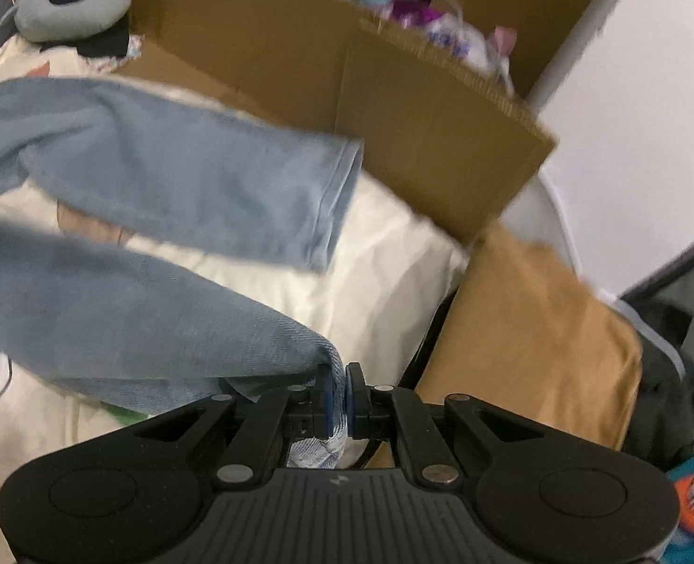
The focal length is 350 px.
Which sits closer to the camera, the spot at (399, 327) or the spot at (210, 38), in this frame?
Answer:
The spot at (399, 327).
Could you estimate how far the brown cardboard box located at (391, 111) is from the camera?
Answer:
Approximately 339 mm.
Okay, how far behind the mustard-yellow cloth located at (532, 338) does the cream bedsheet located at (382, 271) sit?
Answer:
Approximately 123 mm.
Distance of the spot at (464, 333) from the lens?
Answer:
Approximately 227 mm.
